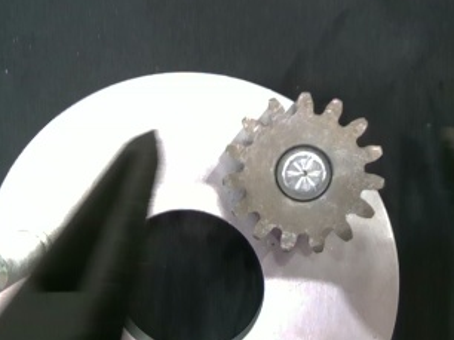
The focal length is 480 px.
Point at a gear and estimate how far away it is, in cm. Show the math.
Position in the image: (303, 178)
Endpoints: (301, 234), (308, 93)
Size in the image = sqrt((308 - 301)^2 + (234 - 93)^2) = 141 px
Physical size: about 3.4 cm
Depth = focal length * physical size / size in the image = 480 * 3.4 / 141 = 11.6 cm
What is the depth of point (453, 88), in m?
0.15
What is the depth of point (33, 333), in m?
0.07
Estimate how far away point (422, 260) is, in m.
0.16
